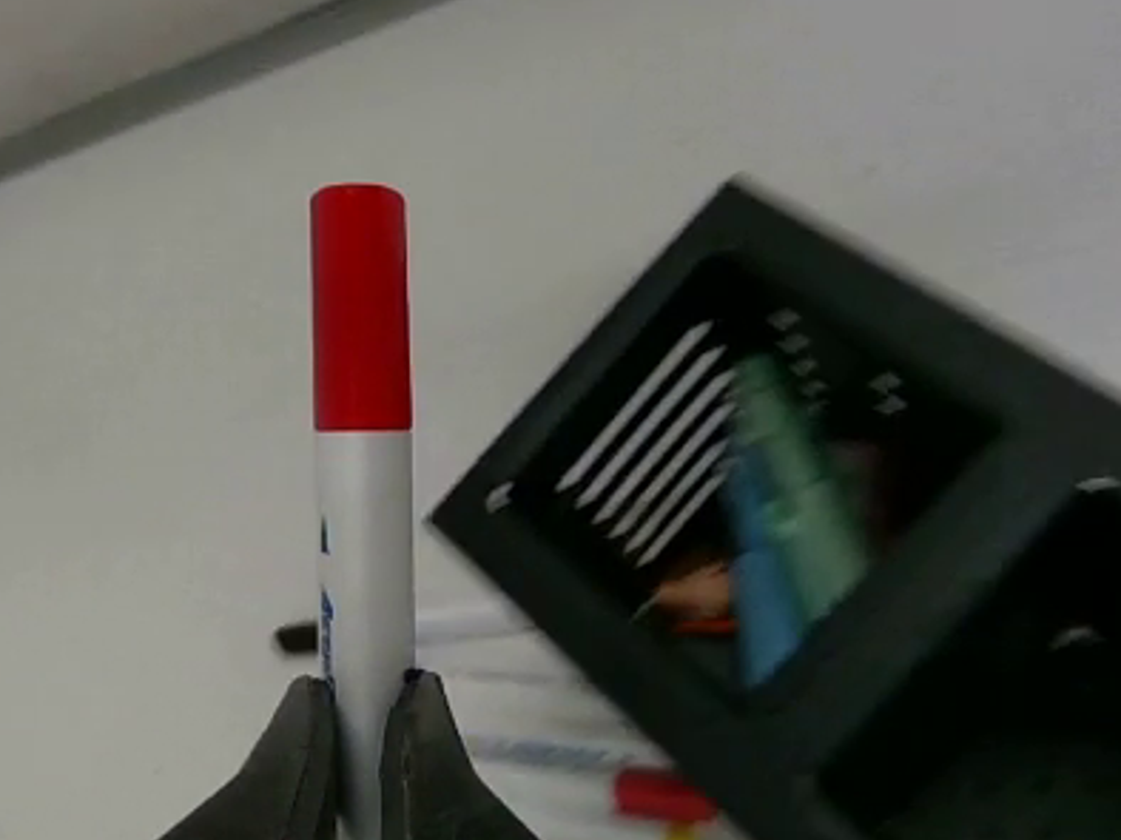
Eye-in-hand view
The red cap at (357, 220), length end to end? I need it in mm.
close to 29 millimeters
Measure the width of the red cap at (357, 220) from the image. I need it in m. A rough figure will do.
0.01 meters wide.
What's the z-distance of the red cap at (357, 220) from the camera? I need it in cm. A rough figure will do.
13 centimeters from the camera.
